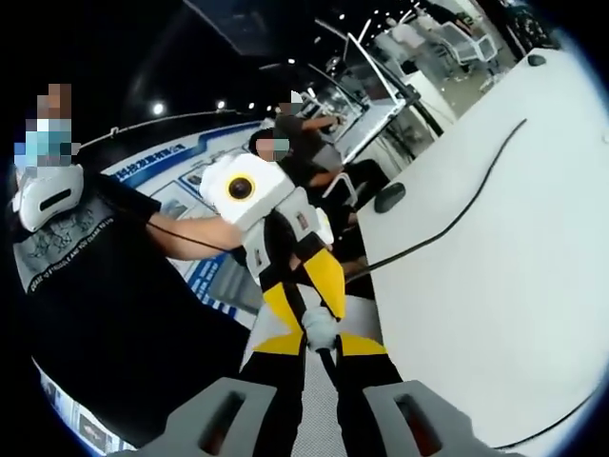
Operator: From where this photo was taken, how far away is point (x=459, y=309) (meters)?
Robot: 0.198 m
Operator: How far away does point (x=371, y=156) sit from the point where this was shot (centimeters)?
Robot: 159.0 cm
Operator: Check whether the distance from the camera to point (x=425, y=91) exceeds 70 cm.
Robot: yes
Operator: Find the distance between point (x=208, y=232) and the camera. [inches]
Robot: 12.7 in
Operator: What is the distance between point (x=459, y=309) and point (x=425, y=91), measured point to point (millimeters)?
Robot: 1994 mm
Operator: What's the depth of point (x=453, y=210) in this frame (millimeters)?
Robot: 296 mm
